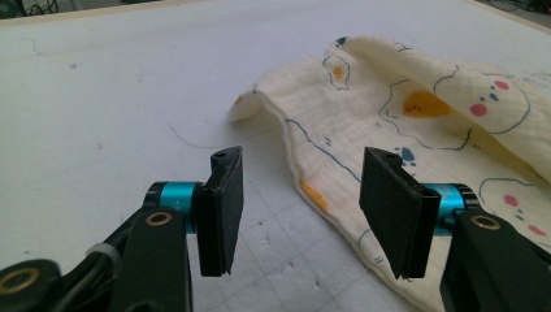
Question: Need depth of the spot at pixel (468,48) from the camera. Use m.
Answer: 0.313 metres

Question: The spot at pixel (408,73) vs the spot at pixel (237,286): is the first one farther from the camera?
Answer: yes

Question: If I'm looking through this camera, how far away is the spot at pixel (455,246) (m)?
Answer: 0.067 metres

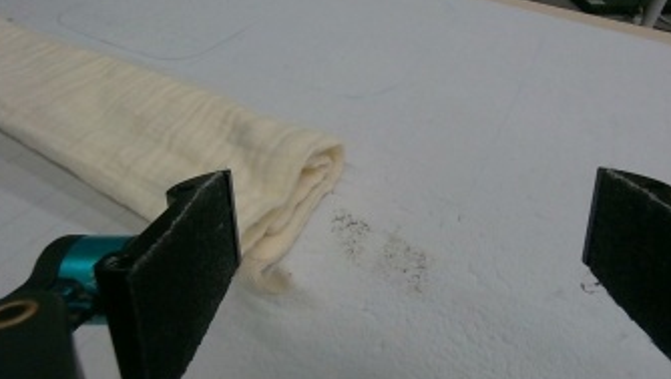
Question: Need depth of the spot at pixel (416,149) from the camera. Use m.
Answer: 0.237 metres

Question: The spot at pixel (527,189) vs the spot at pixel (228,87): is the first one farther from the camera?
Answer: no

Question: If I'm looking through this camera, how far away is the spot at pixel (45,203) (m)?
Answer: 0.213 metres

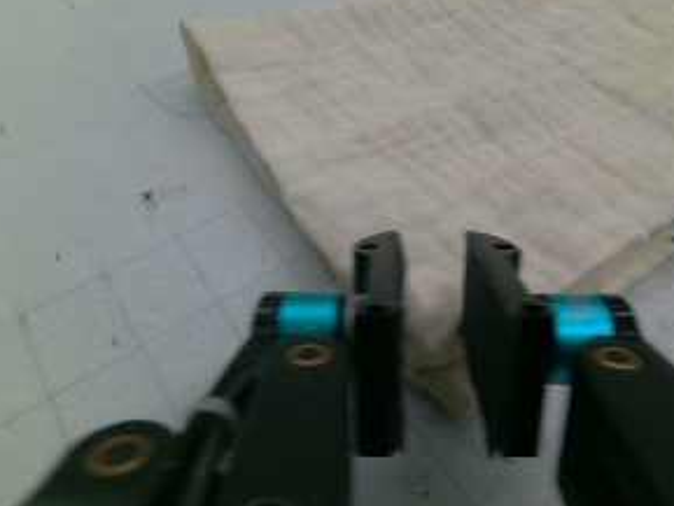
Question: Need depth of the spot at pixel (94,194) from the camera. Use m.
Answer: 0.149 metres

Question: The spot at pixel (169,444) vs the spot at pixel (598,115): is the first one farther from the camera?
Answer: no

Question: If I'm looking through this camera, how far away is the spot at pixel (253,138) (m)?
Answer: 0.146 metres

